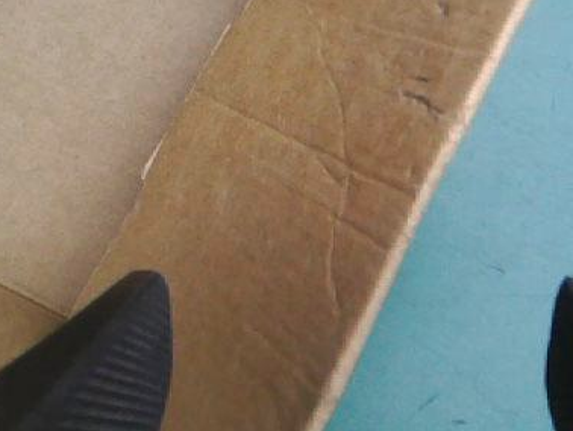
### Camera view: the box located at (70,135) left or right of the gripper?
left

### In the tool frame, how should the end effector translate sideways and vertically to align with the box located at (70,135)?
102 mm left; 22 mm down

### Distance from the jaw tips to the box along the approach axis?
144 mm

